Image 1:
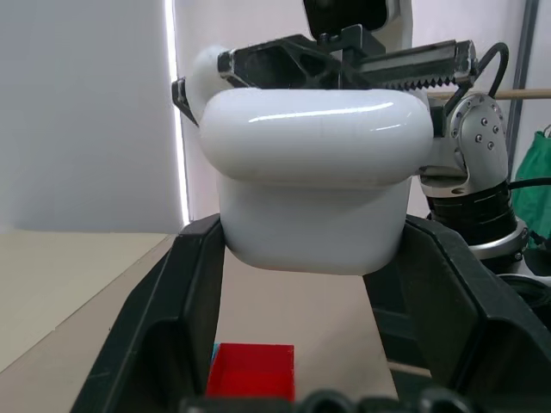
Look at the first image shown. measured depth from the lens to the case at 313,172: 73 millimetres
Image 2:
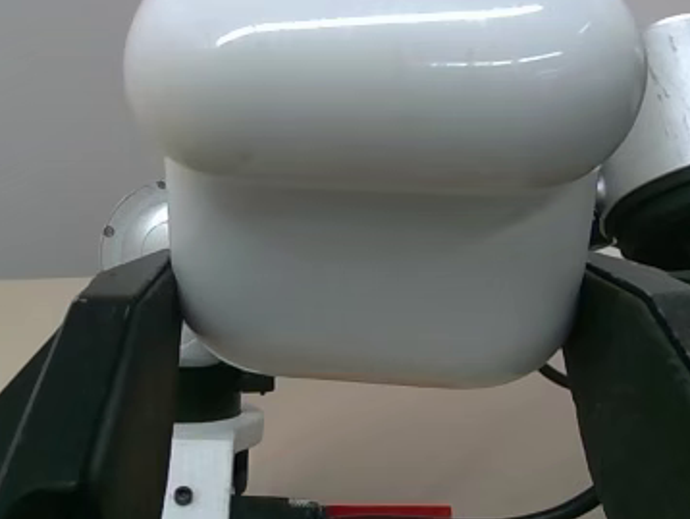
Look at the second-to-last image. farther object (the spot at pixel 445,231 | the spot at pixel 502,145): the spot at pixel 502,145
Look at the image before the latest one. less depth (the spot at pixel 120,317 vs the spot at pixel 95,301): the spot at pixel 120,317
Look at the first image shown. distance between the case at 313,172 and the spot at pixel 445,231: 36 millimetres
